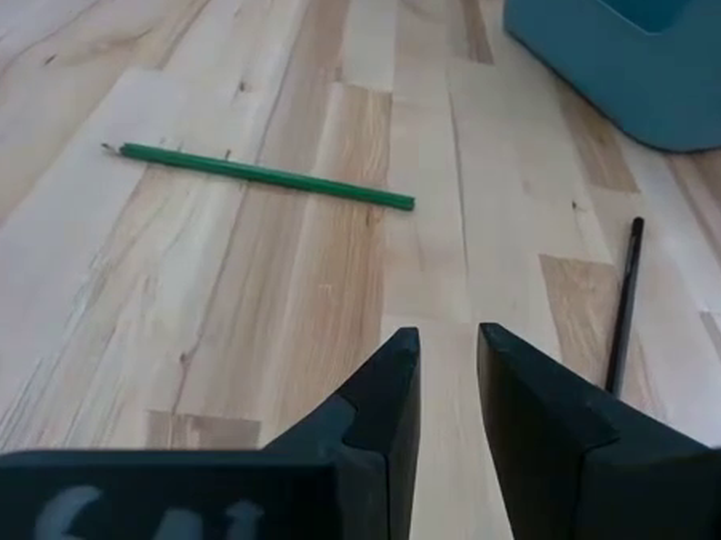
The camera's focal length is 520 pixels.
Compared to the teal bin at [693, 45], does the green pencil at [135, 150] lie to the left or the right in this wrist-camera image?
left
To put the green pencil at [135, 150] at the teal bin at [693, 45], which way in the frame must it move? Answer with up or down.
up
